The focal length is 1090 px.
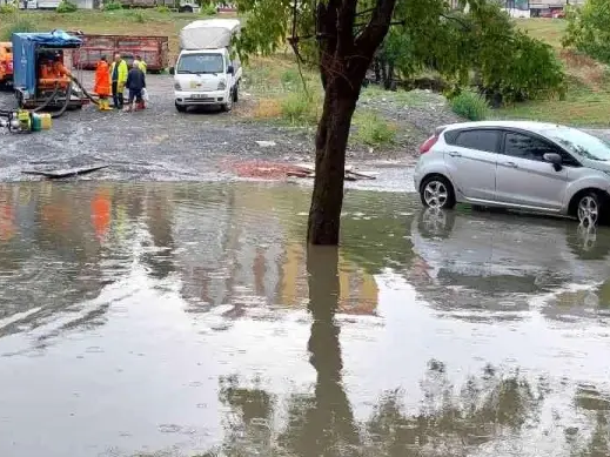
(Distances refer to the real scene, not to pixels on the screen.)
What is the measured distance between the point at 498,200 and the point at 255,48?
6.26 m

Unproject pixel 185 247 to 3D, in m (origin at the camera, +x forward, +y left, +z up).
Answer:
(12.83, 1.42, -0.22)

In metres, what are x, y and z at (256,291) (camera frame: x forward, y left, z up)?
(10.12, 0.45, -0.59)

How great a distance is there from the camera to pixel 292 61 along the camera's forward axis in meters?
50.0

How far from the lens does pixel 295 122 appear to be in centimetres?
2918

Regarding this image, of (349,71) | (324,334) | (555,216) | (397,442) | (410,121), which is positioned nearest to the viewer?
(397,442)

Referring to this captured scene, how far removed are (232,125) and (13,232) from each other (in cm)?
1555

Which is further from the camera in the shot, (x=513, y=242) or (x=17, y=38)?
(x=17, y=38)

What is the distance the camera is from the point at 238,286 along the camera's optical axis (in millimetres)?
10393

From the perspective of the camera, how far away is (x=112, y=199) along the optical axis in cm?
1806

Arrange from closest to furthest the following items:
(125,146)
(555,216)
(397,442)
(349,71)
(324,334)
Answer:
(397,442)
(324,334)
(349,71)
(555,216)
(125,146)

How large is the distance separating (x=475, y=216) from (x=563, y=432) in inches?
415

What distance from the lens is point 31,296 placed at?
9309mm

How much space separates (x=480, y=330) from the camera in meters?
8.84

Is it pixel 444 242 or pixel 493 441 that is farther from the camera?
pixel 444 242

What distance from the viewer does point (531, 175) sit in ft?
53.3

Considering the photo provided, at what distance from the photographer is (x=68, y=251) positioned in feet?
39.4

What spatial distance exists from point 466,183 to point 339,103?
5.44 meters

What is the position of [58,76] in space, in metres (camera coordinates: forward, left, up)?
(28.98, 6.68, 4.12)

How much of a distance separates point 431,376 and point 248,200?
1133cm

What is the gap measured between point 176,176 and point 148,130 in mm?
5580

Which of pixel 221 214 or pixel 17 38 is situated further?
pixel 17 38

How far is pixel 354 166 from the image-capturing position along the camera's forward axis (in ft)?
81.4
